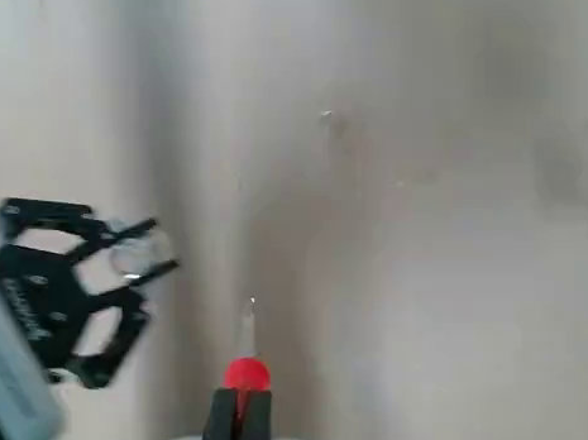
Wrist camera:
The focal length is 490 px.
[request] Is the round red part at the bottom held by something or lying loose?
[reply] Held between black jaws
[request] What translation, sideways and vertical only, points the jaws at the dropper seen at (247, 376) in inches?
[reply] Jog 0.0 inches to the right and 0.4 inches up.
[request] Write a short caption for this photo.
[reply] Two black robot grippers work over a plain grey surface, one at the left and one at the bottom edge.
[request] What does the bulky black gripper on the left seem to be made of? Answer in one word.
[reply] Metal
